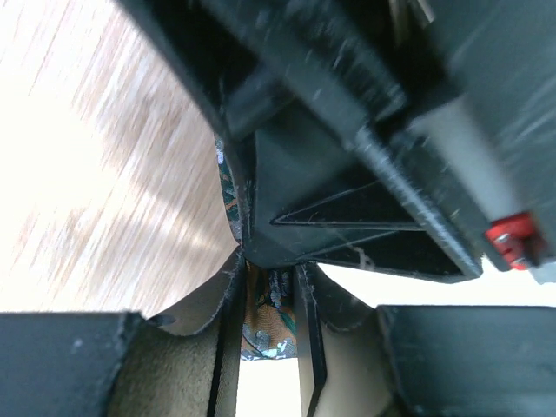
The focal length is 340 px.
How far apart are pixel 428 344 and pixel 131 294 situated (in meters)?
0.14

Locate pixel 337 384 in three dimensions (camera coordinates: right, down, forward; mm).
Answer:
(8, 24, 47)

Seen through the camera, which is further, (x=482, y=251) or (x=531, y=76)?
(x=482, y=251)

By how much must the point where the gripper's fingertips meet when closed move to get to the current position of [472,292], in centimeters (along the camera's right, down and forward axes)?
(10.2, 2.4, 2.3)

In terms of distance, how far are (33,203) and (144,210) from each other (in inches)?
1.72

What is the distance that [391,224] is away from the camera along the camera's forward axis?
7.5 centimetres

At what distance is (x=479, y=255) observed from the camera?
7.0cm

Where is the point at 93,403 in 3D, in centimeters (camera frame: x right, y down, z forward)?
(-1.6, 1.6, 2.9)

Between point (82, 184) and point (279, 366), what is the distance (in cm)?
12.1

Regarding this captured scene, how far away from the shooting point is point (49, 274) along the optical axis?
144mm

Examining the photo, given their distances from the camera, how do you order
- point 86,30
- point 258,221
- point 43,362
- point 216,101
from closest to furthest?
point 43,362 → point 216,101 → point 258,221 → point 86,30

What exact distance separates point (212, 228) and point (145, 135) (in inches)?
1.85

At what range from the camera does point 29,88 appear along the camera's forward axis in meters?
0.13

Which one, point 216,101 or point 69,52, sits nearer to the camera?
point 216,101

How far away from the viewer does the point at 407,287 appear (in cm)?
16.7

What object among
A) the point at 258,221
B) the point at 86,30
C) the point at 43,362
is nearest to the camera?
the point at 43,362

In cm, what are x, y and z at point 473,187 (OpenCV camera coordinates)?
(3.0, -0.4, 5.2)

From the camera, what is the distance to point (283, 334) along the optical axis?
0.14 meters

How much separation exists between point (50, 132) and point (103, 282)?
0.214ft

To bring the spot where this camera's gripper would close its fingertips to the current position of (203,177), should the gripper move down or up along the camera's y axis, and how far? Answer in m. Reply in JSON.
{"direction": "up", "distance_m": 0.032}

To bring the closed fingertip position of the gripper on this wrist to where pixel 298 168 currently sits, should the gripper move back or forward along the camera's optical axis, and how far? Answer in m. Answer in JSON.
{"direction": "back", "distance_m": 0.068}

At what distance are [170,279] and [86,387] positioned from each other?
127mm

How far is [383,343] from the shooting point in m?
0.03

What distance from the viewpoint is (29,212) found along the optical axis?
0.452ft

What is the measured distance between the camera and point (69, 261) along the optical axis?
5.65 inches

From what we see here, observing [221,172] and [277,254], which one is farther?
[221,172]

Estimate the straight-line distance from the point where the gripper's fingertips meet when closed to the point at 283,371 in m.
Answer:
0.06
